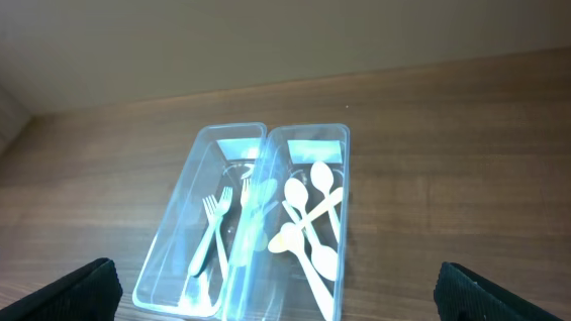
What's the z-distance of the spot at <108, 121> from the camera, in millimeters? 870 millimeters
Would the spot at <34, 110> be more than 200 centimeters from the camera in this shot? No
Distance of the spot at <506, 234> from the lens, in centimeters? 44.8 centimeters
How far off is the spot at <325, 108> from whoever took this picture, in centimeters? 68.8 centimeters
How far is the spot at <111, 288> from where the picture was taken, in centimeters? 9.1 centimeters
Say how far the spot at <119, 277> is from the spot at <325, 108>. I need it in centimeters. 50.1 centimeters
